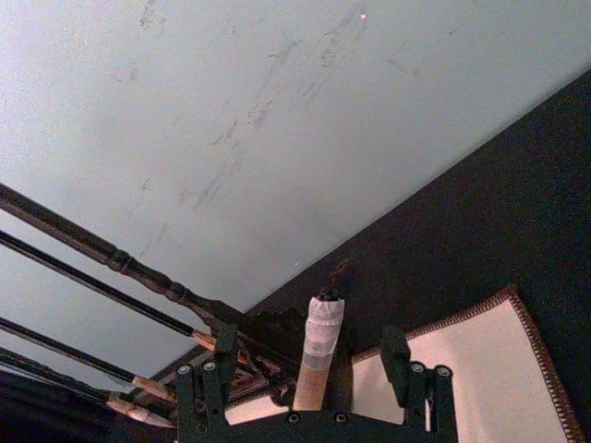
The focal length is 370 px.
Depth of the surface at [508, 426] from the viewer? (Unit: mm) approx. 189 millimeters
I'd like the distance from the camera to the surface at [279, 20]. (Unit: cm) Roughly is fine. approx. 28 centimeters
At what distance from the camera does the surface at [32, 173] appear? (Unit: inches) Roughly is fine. approx. 17 inches
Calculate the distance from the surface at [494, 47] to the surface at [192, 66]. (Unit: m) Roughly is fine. approx. 0.25 meters
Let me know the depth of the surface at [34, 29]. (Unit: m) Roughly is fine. approx. 0.31 meters
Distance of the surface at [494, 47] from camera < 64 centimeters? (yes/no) yes
